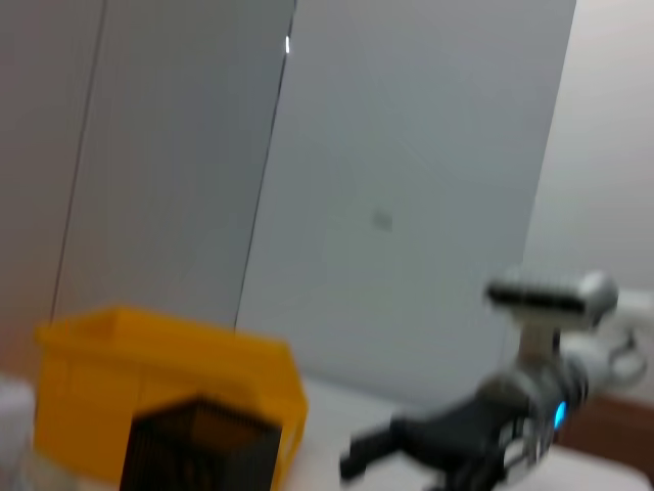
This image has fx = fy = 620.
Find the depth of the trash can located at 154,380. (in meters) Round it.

From the lens, the trash can located at 154,380 is about 0.50 m away.

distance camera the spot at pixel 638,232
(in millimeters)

The distance from the camera to the spot at pixel 638,232 is 2264 mm.

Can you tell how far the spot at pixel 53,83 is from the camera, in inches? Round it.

Along the camera's viewing axis, the spot at pixel 53,83 is 21 in out.

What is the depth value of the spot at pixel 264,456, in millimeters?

The depth of the spot at pixel 264,456 is 415 mm.

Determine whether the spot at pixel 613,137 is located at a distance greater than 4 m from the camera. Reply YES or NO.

NO.

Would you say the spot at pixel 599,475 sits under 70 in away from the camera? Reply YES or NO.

YES.

